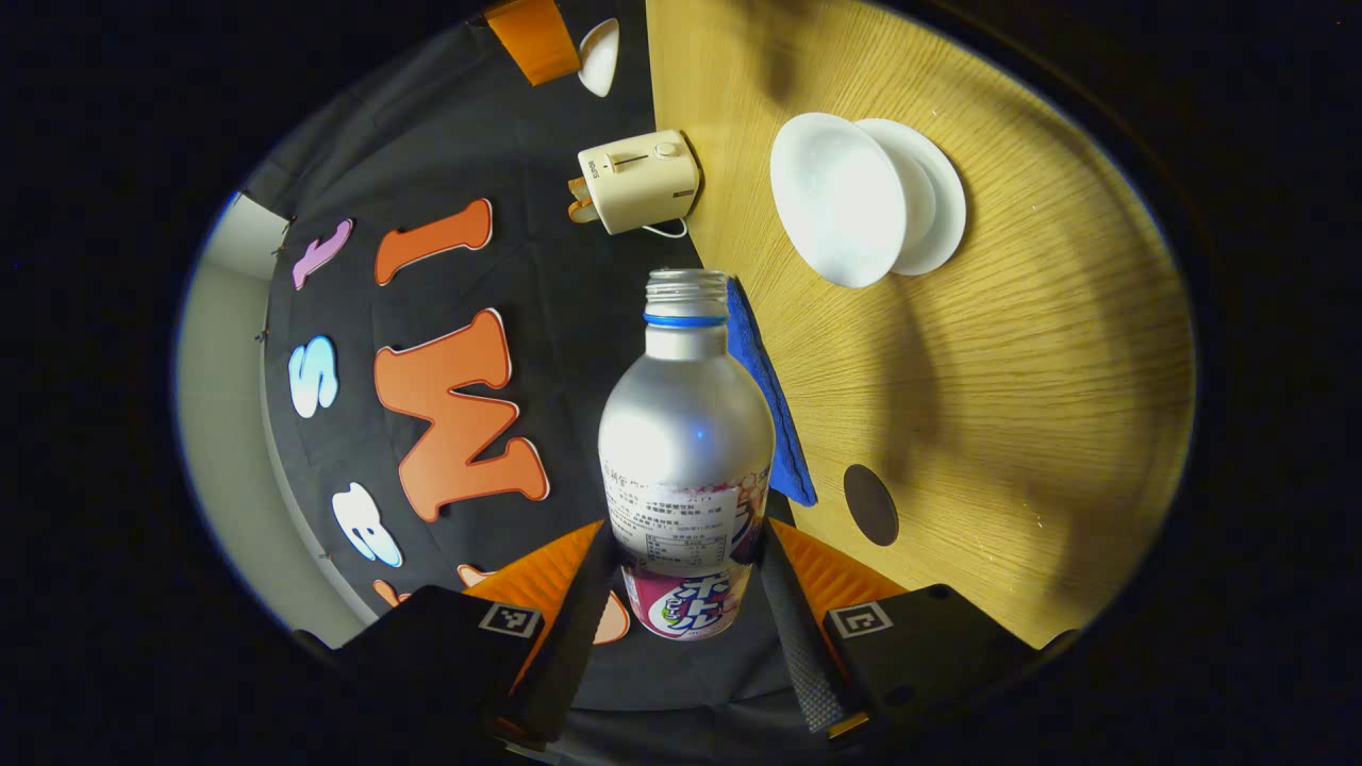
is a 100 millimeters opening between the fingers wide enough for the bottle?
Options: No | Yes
Yes
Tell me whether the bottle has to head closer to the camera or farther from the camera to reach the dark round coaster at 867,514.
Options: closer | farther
farther
